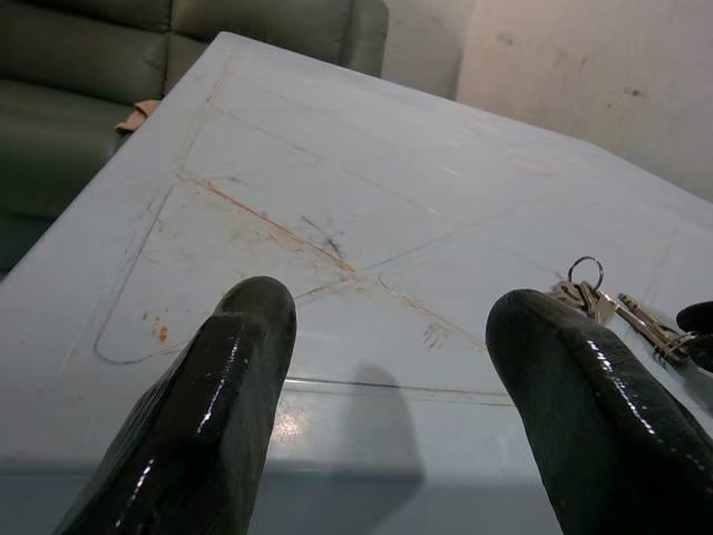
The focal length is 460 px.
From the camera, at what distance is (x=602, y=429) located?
6.4cm

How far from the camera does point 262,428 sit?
78 millimetres

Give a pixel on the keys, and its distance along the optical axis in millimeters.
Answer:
(584, 293), 262 millimeters

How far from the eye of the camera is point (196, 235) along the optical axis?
0.680 ft

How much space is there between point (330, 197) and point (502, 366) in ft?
0.671

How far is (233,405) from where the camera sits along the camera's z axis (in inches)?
2.47

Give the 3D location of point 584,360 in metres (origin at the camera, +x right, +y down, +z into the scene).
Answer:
(0.035, 0.015, 0.071)

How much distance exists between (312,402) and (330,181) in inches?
7.86

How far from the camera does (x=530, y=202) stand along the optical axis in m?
0.408

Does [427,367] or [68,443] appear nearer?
[68,443]

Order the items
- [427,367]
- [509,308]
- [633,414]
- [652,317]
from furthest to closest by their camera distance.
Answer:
[652,317]
[427,367]
[509,308]
[633,414]

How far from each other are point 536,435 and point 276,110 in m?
0.411

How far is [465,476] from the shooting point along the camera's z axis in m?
0.137

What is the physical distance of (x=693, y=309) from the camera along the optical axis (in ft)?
0.800

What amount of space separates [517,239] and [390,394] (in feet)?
0.657

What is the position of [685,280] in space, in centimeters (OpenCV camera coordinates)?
(24.5, 1.2, 34.3)

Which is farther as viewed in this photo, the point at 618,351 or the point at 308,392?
the point at 308,392

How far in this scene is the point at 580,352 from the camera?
2.85 inches
